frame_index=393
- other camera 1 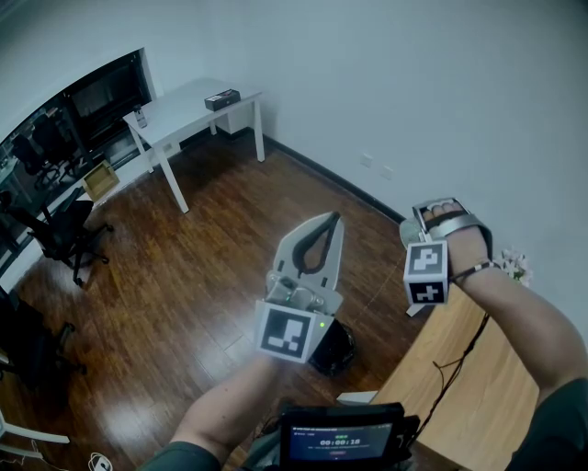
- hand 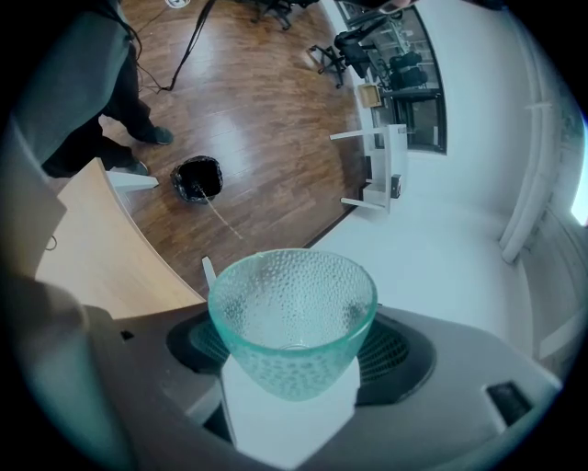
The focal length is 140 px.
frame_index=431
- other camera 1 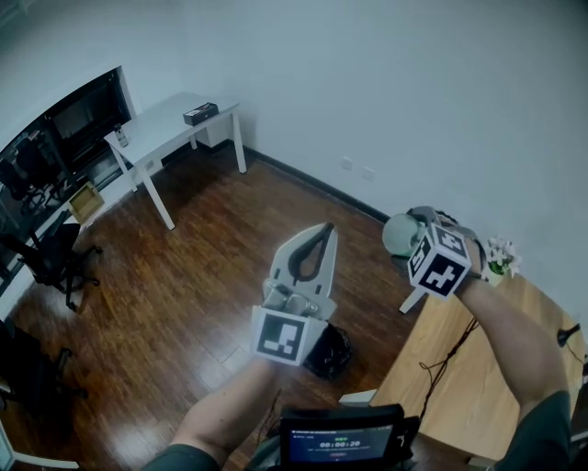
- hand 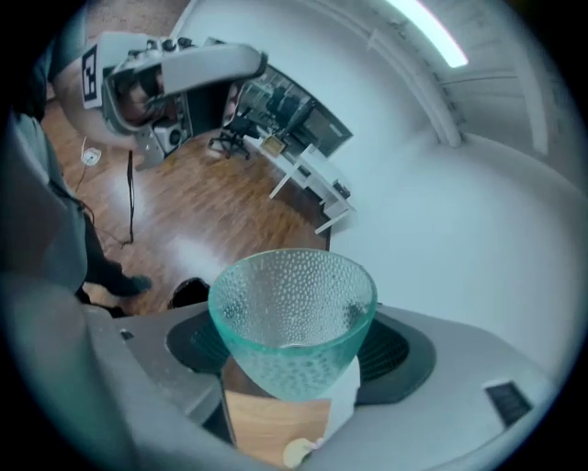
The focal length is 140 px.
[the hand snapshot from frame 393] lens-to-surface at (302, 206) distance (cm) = 153.4
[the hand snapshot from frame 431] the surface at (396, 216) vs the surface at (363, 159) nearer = surface at (396, 216)
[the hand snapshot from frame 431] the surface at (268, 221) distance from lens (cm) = 170.1
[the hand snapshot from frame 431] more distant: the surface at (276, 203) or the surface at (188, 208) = surface at (276, 203)
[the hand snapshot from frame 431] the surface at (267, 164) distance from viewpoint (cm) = 240.2
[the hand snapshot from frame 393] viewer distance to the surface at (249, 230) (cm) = 121.2
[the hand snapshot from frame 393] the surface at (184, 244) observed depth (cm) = 89.1
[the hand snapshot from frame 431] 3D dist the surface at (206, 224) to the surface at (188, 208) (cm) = 25.2
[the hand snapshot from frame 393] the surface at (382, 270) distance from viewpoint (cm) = 116.4
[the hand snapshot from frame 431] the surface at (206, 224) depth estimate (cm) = 119.9
